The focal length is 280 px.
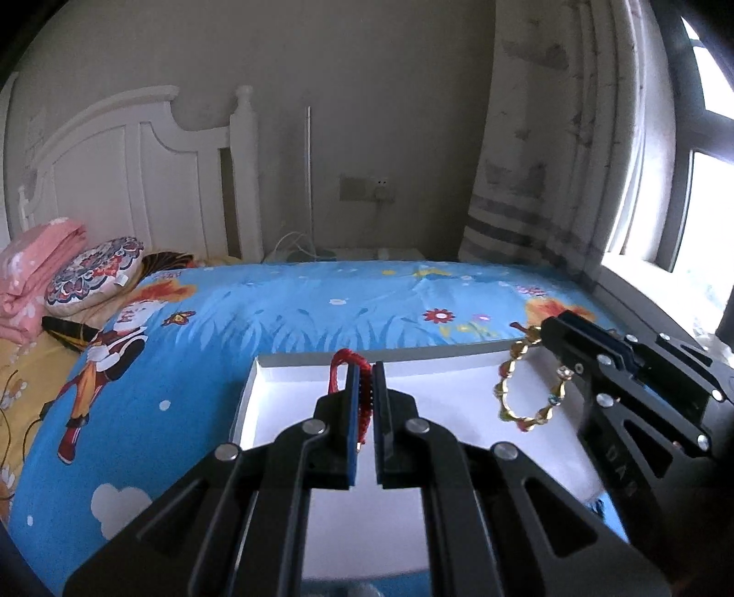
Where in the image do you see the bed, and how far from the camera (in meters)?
(321,317), 0.335 meters

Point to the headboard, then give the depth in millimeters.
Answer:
(138, 184), 684 millimeters

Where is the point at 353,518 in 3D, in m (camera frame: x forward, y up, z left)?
(0.140, -0.135, 0.008)

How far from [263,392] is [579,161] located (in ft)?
2.186

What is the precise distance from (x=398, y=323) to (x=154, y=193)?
0.944 metres

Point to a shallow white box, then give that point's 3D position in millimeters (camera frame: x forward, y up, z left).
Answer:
(459, 395), at (229, -80, -81)

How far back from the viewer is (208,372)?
0.244m

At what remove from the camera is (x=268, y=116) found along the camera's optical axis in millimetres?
685

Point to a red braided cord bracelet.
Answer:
(366, 384)

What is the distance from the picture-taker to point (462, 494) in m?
0.052

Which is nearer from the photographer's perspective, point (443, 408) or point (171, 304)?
point (443, 408)

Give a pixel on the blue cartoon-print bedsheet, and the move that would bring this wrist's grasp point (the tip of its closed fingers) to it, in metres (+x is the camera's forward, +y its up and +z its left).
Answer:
(285, 317), offset (0.199, 0.018, 0.096)

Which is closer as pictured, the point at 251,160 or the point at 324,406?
the point at 324,406

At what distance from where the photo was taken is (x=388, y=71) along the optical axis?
0.645m

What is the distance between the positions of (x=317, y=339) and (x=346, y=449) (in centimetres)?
23.1

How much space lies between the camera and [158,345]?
26.5cm

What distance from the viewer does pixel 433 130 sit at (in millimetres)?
752

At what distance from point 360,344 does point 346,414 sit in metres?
0.207

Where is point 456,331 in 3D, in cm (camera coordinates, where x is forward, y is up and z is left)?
(31.7, -3.3, -10.5)

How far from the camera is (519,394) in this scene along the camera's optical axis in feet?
0.741

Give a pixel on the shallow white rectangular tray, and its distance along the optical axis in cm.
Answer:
(250,404), 19.2 cm

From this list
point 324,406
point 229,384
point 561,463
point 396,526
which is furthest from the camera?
point 229,384

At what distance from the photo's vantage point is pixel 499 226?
2.049ft
